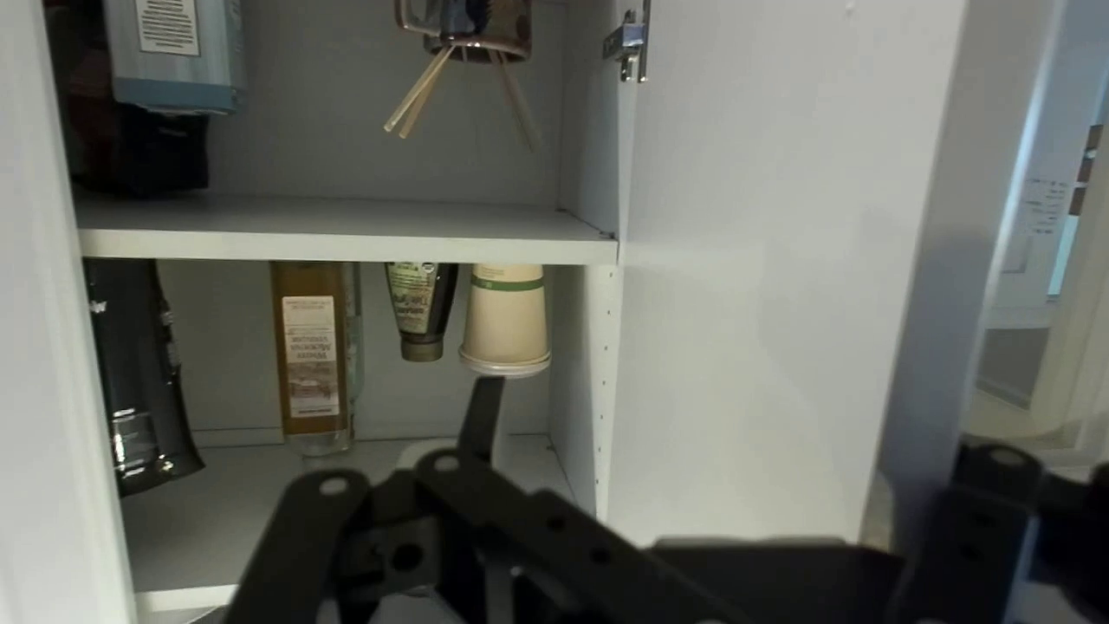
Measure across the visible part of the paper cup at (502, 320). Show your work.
Physical size ≈ 7.5 cm
Edges: (466, 320), (546, 321)
Size in pixels = sqrt((546 - 466)^2 + (321 - 320)^2) = 80 px
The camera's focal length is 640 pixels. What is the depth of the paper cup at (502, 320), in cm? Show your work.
Distance = focal length * physical size / size in pixels = 640 * 7.5 / 80 = 60.0 cm
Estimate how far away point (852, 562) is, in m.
0.092
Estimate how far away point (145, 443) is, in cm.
50.4
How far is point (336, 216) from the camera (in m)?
0.550
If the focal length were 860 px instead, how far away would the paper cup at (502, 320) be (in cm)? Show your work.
Distance = focal length * physical size / size in pixels = 860 * 7.5 / 80 = 80.6 cm
